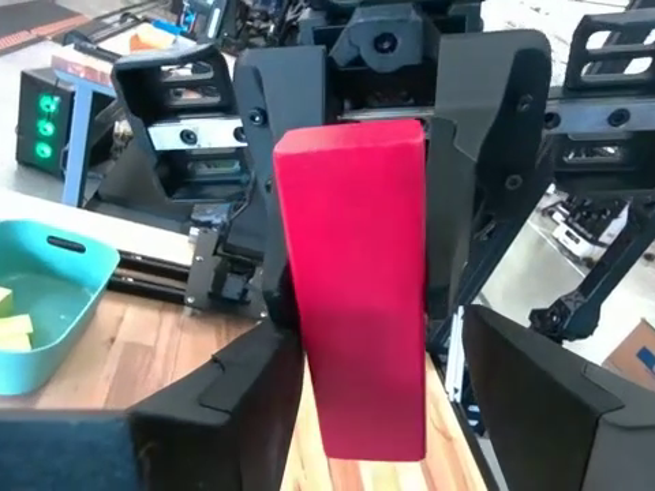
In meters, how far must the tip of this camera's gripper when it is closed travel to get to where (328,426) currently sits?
0.028

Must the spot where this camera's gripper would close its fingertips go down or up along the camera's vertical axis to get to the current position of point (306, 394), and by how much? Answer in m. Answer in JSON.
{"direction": "down", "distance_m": 0.182}

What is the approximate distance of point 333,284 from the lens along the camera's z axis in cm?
8.6

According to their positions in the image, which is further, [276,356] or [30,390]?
[30,390]

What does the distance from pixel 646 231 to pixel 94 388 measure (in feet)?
2.544

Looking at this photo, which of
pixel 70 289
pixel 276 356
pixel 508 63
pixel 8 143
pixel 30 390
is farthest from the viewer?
pixel 8 143

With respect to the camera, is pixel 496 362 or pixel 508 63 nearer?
pixel 496 362

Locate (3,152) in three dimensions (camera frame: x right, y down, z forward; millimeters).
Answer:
(-1729, -499, 2447)

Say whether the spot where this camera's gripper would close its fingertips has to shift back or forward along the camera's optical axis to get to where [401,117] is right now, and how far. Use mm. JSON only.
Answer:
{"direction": "forward", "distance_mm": 39}

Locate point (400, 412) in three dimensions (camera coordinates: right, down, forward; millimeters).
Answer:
(16, 37, 97)

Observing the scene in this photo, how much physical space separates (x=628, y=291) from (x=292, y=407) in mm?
4306

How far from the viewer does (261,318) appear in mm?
683

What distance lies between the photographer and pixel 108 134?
223.4cm

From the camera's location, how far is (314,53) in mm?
129

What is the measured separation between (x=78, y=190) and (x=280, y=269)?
169.9 centimetres

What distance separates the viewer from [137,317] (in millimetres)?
611

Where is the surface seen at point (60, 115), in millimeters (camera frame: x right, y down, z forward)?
(-1331, -651, 2277)

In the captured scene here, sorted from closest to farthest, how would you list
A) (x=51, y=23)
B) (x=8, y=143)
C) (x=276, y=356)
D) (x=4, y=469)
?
(x=4, y=469) → (x=276, y=356) → (x=8, y=143) → (x=51, y=23)

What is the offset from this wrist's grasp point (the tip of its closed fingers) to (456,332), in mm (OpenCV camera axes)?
(206, 129, 638)

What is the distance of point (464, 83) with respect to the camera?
0.388ft

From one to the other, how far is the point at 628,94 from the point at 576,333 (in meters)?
0.749

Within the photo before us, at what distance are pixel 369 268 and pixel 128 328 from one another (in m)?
0.582

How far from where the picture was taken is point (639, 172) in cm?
14.7

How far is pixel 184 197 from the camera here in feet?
0.605

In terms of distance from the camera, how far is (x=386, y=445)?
0.333 ft

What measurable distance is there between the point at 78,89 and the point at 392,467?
58.50 inches

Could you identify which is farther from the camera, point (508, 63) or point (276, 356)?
point (508, 63)
